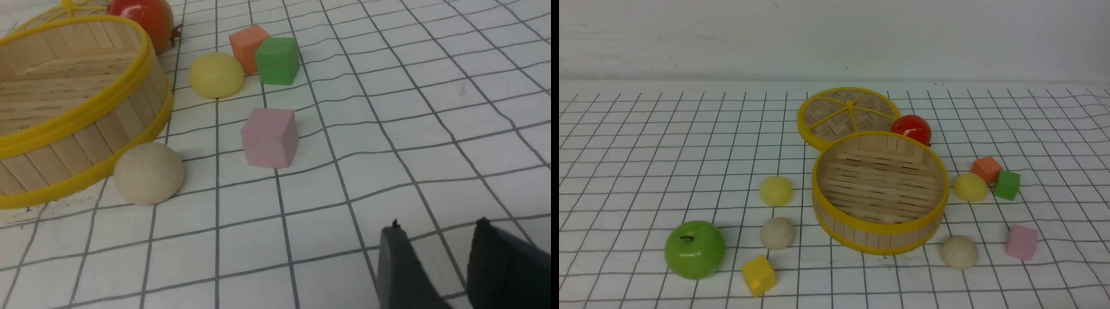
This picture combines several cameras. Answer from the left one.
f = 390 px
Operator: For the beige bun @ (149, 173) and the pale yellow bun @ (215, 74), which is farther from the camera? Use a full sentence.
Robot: Of the pair the beige bun @ (149, 173) and the pale yellow bun @ (215, 74), the one farther out is the pale yellow bun.
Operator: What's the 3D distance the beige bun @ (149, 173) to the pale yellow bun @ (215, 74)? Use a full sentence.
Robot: The distance from the beige bun @ (149, 173) to the pale yellow bun @ (215, 74) is 5.6 inches.
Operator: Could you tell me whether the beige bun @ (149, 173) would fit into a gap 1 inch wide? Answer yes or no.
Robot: No.
